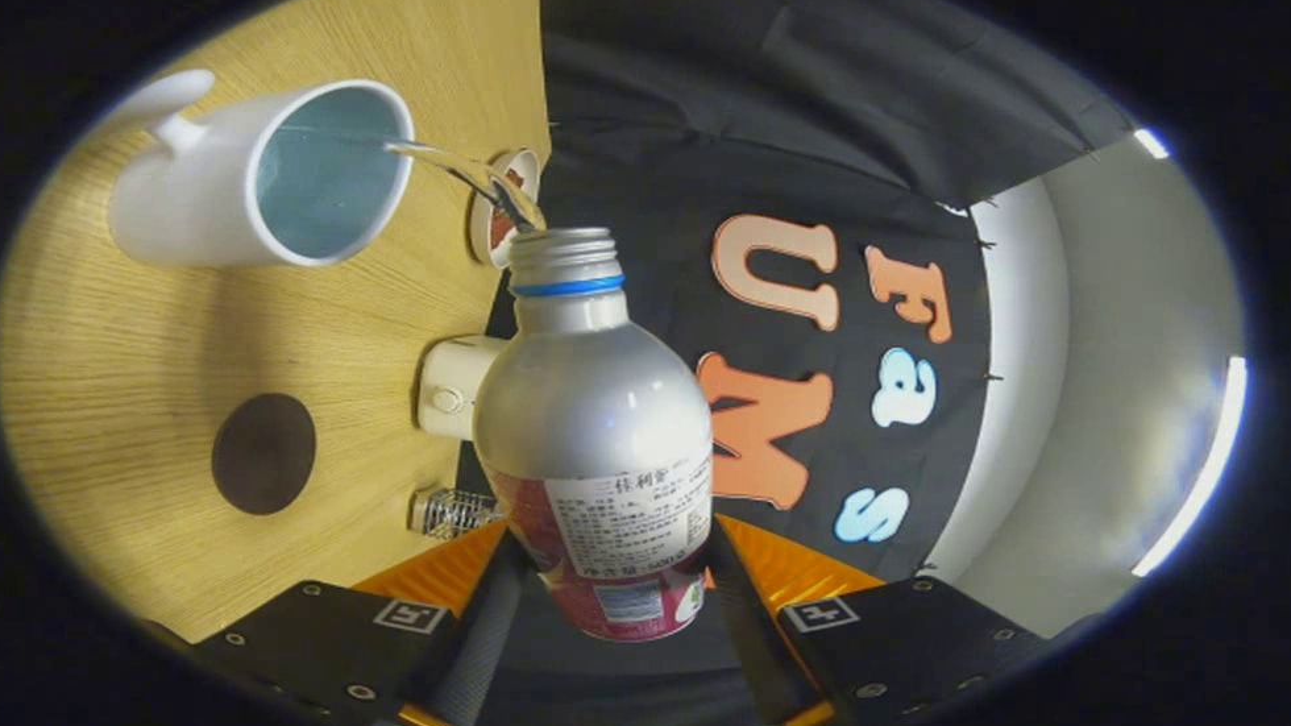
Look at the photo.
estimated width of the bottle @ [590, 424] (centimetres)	6.0
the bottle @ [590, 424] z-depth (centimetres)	9.5
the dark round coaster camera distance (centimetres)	22.1
